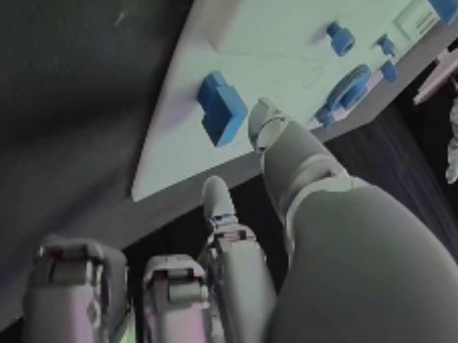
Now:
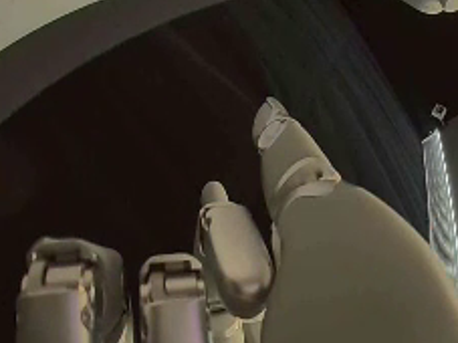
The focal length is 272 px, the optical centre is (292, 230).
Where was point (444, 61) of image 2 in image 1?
out of view
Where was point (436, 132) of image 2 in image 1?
out of view
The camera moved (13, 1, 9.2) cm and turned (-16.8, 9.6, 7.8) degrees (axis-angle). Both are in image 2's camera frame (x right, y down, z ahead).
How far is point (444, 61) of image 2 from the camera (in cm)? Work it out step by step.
Same point in image 1: out of view, so can't triangulate
Depth: about 236.1 cm
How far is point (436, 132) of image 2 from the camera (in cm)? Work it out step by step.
Same point in image 1: out of view, so can't triangulate
Depth: about 268.9 cm
